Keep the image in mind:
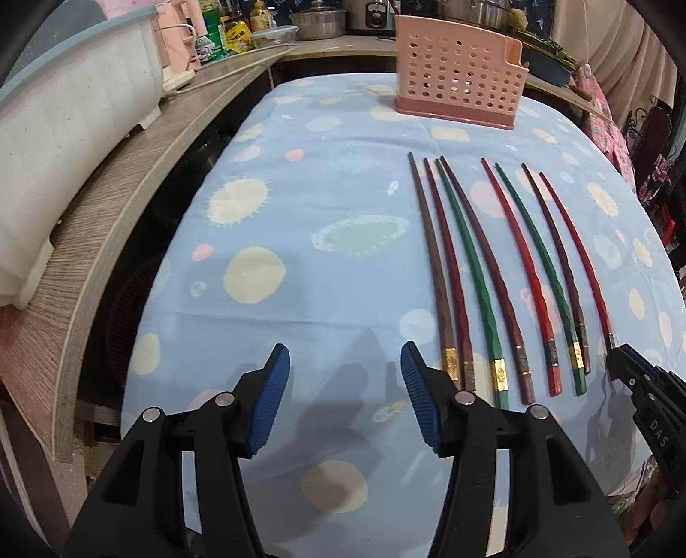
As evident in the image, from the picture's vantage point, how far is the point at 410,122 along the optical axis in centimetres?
28.8

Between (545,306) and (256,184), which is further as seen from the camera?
(256,184)

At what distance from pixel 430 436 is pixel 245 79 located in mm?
459

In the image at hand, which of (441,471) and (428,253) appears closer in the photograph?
(441,471)

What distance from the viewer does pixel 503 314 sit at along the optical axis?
156 millimetres

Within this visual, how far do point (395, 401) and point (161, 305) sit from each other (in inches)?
7.39

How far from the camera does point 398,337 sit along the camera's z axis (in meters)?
0.156

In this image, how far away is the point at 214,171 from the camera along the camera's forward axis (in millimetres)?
263

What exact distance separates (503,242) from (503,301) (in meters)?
0.056

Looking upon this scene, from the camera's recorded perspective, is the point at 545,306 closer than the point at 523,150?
Yes

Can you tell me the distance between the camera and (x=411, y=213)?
0.205m

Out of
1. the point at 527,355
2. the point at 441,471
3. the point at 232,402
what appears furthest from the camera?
the point at 527,355

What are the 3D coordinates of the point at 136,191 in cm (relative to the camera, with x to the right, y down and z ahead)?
(-17.0, -7.1, 15.7)

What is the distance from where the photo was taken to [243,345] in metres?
0.158

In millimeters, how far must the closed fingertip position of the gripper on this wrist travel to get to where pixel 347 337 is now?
28

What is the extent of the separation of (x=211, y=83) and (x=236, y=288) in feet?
1.250

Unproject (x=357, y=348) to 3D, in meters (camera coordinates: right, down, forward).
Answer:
(0.008, 0.042, 0.155)

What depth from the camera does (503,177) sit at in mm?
226

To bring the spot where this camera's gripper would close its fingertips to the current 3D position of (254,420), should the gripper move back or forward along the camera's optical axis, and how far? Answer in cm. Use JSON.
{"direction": "back", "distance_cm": 6.1}

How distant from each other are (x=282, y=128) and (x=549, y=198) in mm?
334

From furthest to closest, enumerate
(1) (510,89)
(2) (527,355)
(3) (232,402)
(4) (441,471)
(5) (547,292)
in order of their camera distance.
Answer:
(1) (510,89), (5) (547,292), (2) (527,355), (4) (441,471), (3) (232,402)

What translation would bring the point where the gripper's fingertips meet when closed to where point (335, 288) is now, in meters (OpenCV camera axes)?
(-0.005, -0.028, 0.046)

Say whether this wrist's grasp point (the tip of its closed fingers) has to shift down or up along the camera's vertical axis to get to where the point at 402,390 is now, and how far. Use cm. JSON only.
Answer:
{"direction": "down", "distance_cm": 3.0}

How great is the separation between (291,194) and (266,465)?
21.2cm

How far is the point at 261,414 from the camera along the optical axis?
0.075 metres

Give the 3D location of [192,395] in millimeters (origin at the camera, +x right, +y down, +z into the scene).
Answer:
(-100, 77, 141)

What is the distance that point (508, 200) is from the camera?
0.690ft
